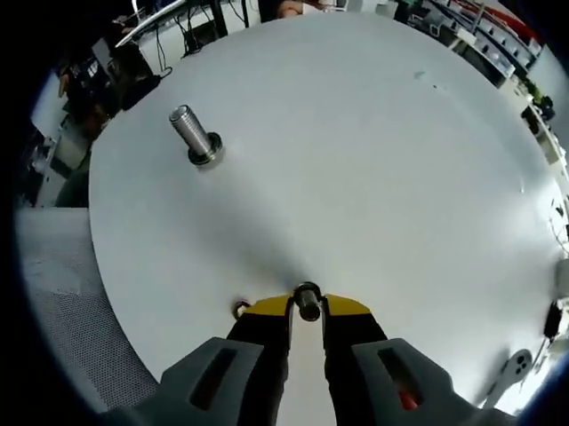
- sensor-to-surface at (409, 250) distance (cm): 13.2
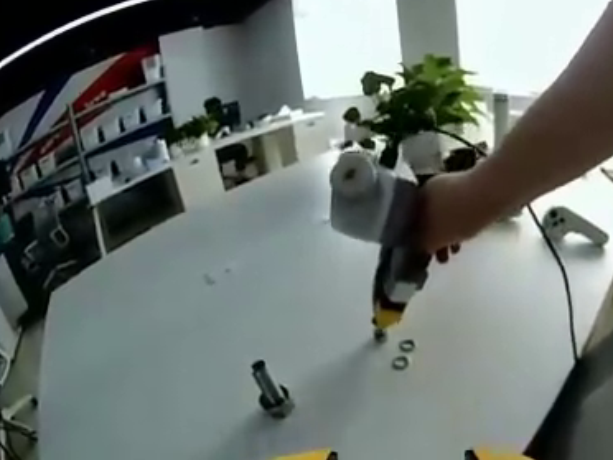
- sensor-to-white desk seen at (173, 358) distance (cm): 46.5
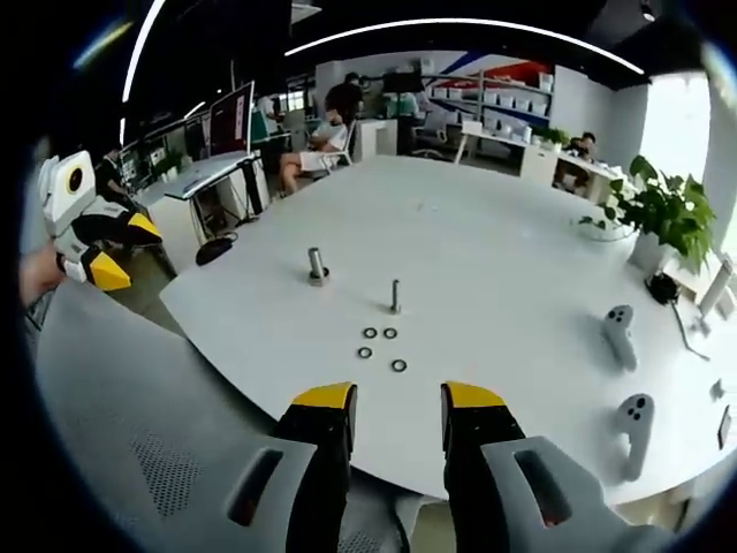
- sensor-to-threaded stud seen at (395, 296) distance (cm): 32.9
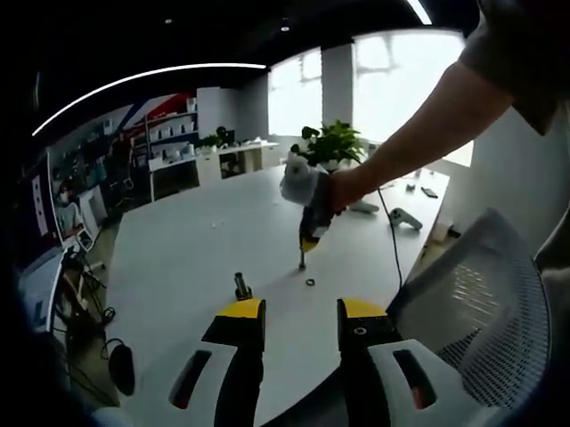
- sensor-to-stud seen at (240, 285) distance (cm): 32.7
